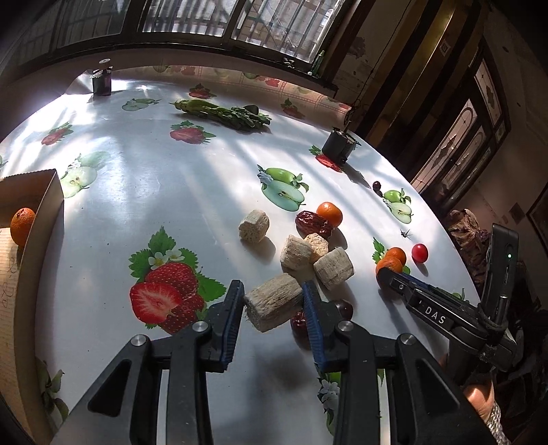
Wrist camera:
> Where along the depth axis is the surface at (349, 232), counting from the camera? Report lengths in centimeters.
roughly 26.2 cm
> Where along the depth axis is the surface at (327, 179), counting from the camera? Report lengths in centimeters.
roughly 33.7 cm
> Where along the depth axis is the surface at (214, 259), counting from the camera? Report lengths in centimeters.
roughly 17.1 cm
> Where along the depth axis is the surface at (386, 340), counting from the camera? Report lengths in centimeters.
roughly 7.0 cm
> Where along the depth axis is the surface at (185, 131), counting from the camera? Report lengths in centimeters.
roughly 28.8 cm
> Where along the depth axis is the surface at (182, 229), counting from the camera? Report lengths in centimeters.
roughly 17.7 cm
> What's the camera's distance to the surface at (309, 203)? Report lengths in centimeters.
roughly 27.3 cm
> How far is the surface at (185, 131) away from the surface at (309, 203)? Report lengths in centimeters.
roughly 22.4 cm
